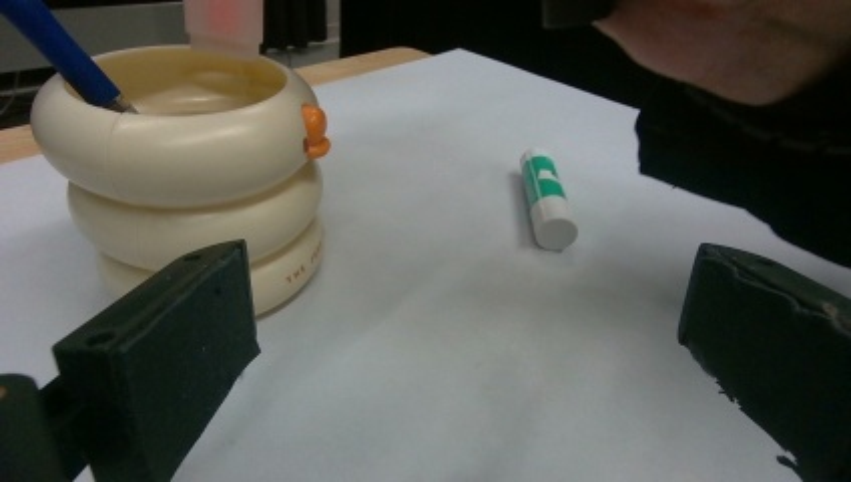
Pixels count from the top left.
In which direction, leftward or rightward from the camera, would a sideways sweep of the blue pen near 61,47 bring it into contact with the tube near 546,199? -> rightward
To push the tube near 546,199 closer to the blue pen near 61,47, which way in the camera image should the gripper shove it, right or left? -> left
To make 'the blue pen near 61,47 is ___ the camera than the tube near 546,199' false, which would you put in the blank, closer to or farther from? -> farther from
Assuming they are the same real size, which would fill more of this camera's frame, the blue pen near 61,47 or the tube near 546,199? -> the blue pen
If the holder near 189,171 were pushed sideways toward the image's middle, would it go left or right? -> right
